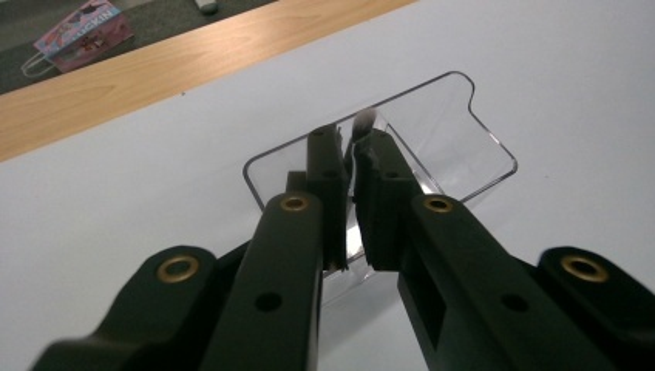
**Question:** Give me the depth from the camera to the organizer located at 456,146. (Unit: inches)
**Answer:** 8 inches

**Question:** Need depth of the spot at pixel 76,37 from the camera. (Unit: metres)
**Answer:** 1.07 metres

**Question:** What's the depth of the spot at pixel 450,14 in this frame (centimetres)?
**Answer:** 36 centimetres

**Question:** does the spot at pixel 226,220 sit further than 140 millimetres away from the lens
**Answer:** yes

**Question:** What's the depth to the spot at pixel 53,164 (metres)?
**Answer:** 0.26 metres

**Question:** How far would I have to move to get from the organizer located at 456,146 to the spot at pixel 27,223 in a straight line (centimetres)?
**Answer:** 30 centimetres

